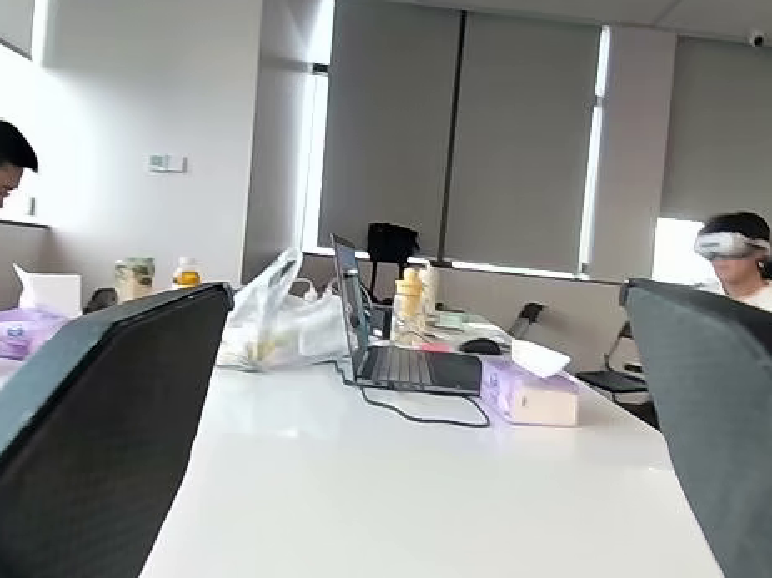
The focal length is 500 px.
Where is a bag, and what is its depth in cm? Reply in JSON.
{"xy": [277, 328], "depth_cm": 86.8}
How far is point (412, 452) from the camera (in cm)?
54.9
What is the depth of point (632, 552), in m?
0.390
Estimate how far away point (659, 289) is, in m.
0.090
